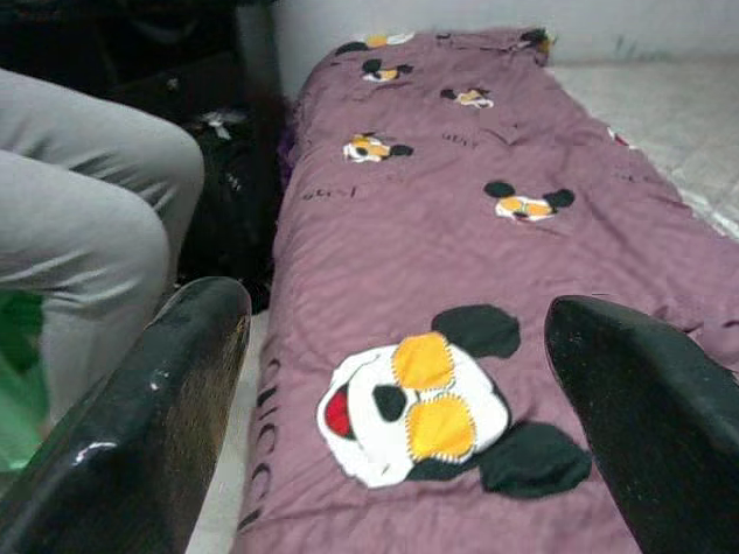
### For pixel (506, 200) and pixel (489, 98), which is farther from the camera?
pixel (489, 98)

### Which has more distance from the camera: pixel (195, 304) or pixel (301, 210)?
pixel (301, 210)

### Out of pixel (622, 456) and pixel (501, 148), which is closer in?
pixel (622, 456)

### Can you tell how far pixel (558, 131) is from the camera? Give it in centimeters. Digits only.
96.9

